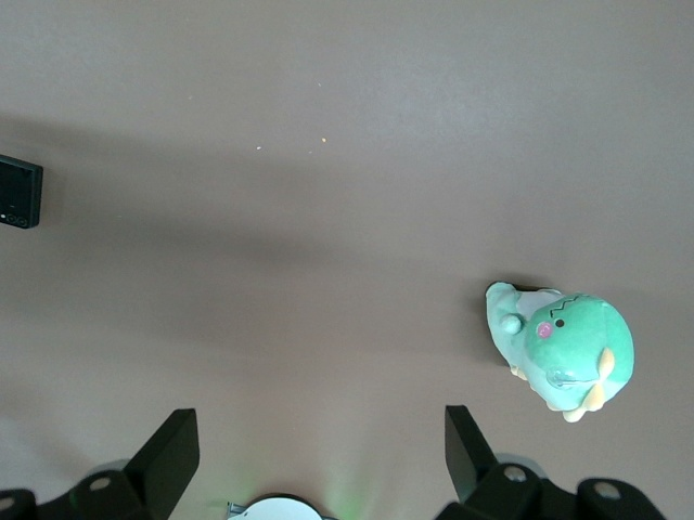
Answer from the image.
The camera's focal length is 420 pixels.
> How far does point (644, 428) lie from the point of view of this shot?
~24.9 inches
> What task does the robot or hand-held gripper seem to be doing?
It seems to be approaching a soft toy on a plain surface, perhaps to pick it up.
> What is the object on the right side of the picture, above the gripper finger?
It is a green plush toy with a pink cheek and pale yellow spikes.
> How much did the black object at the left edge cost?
Can't tell from the photo.
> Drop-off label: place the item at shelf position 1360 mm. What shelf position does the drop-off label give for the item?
The label gives a shelf position of 1360 mm.
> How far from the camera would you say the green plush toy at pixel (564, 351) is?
~16.2 inches
